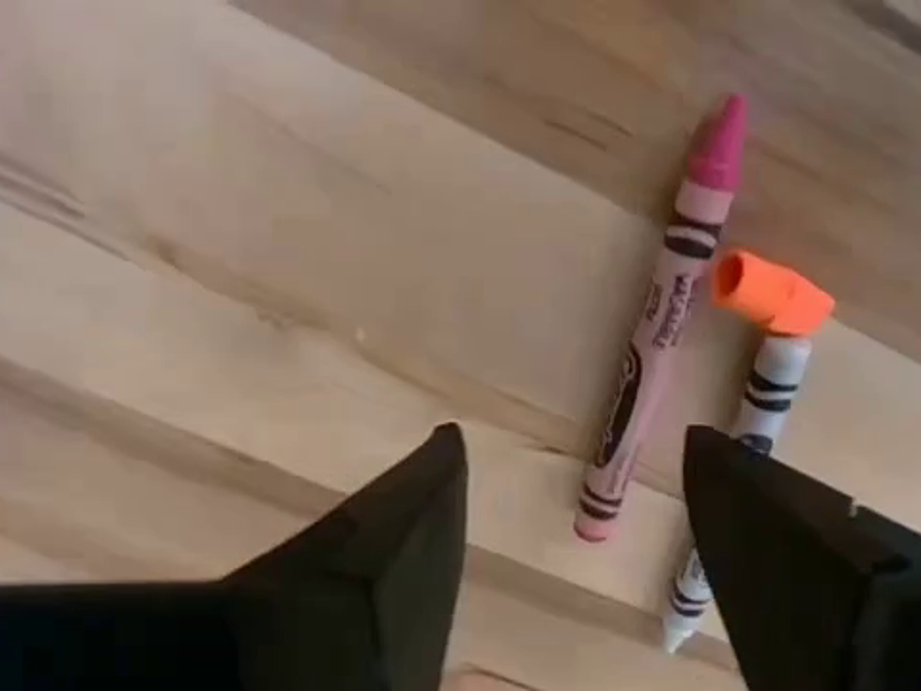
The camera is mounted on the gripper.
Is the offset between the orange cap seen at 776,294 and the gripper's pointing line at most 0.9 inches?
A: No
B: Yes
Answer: A
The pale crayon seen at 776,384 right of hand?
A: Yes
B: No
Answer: A
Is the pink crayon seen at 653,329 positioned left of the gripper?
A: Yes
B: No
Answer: B
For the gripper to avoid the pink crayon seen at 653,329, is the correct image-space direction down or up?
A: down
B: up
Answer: A
